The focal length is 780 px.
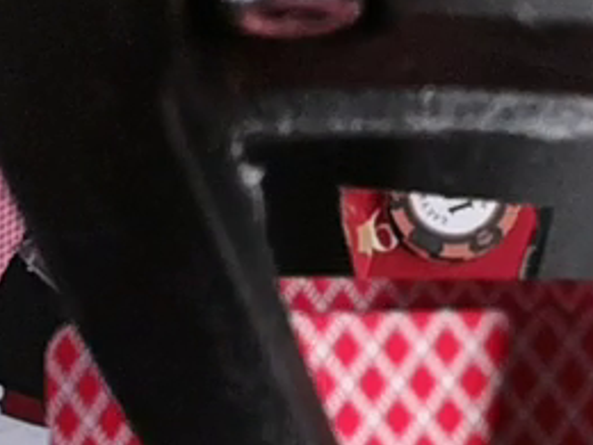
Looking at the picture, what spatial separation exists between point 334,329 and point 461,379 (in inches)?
0.41

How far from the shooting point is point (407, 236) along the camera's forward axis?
22.8 centimetres

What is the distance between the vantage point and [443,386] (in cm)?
5.6

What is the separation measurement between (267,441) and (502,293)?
24 millimetres

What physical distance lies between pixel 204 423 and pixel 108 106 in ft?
0.063

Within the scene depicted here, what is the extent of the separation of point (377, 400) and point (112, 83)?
30 mm

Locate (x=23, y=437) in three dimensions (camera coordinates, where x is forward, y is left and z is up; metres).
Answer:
(0.254, 0.097, -0.071)

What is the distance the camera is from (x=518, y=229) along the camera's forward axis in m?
0.227

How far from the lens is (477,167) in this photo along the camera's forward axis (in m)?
0.095

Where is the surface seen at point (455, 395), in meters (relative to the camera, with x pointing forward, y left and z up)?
(0.056, -0.012, -0.013)

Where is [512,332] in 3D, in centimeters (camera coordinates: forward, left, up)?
(5.7, -1.6, -0.8)

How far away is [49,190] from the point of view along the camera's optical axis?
0.044m

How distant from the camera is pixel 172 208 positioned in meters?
0.043

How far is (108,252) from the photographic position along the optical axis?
44 mm

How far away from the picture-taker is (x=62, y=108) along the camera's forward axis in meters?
0.043

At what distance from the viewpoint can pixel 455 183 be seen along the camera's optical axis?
0.319 ft
